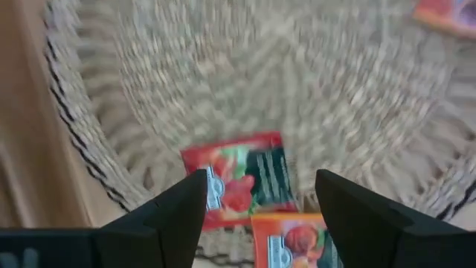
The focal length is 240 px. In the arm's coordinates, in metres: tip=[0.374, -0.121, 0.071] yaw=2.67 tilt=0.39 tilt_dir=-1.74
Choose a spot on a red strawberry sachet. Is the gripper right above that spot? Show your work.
Red strawberry sachet: at (243, 162)
Going straight down, the gripper lands at: (264, 161)
Offset right in the image ~ -0.016 m
Offset up in the image ~ -0.001 m
Image right, in the arm's axes = (cos(yaw), sin(yaw)) = (cos(2.67), sin(2.67)) = (-0.891, 0.454)
Image up, in the arm's axes = (-sin(yaw), cos(yaw)) = (-0.454, -0.891)
Move = offset right * image right + offset up * image up = -0.016 * (-0.891, 0.454) + (-0.001) * (-0.454, -0.891) = (0.015, -0.006) m
Goal = tip + move = (0.374, -0.121) + (0.015, -0.006) = (0.389, -0.127) m
Distance to move = sqrt(0.015**2 + (-0.006)**2) = 0.016 m
Lined up (within 0.02 m)? 0.016 < 0.02, so yes
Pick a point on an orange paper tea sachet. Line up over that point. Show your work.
Orange paper tea sachet: at (293, 240)
Going straight down, the gripper lands at: (264, 161)
Offset right in the image ~ 0.022 m
Offset up in the image ~ -0.058 m
Image right, in the arm's axes = (cos(yaw), sin(yaw)) = (cos(2.67), sin(2.67)) = (-0.891, 0.454)
Image up, in the arm's axes = (-sin(yaw), cos(yaw)) = (-0.454, -0.891)
Move = offset right * image right + offset up * image up = 0.022 * (-0.891, 0.454) + (-0.058) * (-0.454, -0.891) = (0.007, 0.062) m
Goal = tip + move = (0.374, -0.121) + (0.007, 0.062) = (0.381, -0.059) m
Distance to move = sqrt(0.007**2 + 0.062**2) = 0.062 m
Lined up to begin with (within 0.02 m)? 0.062 >= 0.02, so no
